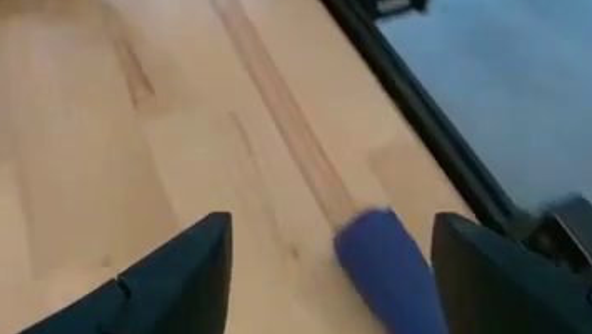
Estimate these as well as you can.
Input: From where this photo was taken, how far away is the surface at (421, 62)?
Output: 1656 millimetres
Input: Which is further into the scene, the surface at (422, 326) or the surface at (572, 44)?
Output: the surface at (572, 44)
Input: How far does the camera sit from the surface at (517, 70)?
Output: 1661 millimetres
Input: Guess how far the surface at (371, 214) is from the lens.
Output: 339 millimetres
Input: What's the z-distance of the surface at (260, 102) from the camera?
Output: 430 millimetres
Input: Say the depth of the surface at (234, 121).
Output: 417 millimetres
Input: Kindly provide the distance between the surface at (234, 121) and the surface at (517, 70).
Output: 1459 millimetres
